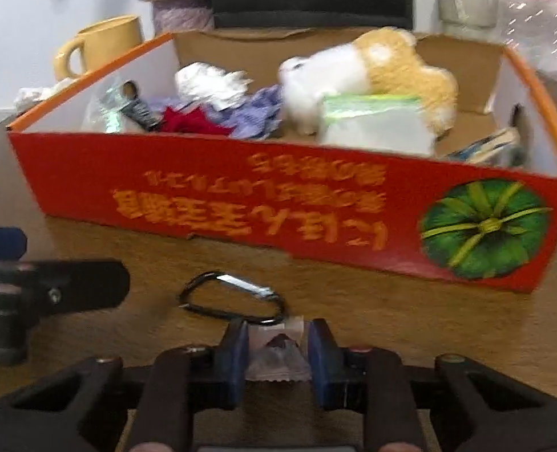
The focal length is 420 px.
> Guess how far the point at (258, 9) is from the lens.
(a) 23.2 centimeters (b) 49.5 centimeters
b
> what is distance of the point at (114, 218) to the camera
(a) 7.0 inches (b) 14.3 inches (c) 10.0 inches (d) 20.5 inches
c
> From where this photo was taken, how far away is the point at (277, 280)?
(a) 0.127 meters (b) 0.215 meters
b
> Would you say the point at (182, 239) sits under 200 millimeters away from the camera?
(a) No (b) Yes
a
